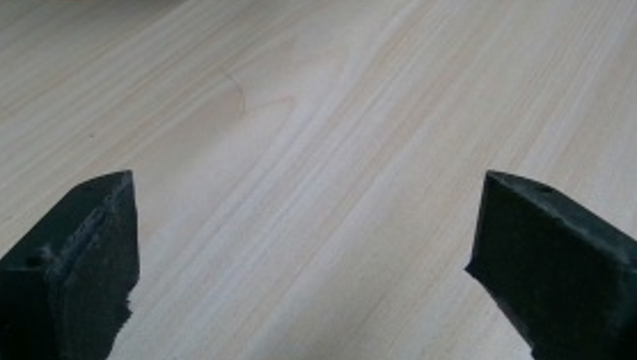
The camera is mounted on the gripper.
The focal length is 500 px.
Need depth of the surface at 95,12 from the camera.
I'd estimate 230 millimeters.

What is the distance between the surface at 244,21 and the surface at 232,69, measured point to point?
Roughly 34 millimeters in a straight line.

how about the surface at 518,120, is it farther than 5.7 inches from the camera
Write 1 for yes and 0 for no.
1

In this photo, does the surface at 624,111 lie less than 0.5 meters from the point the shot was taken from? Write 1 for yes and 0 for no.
1

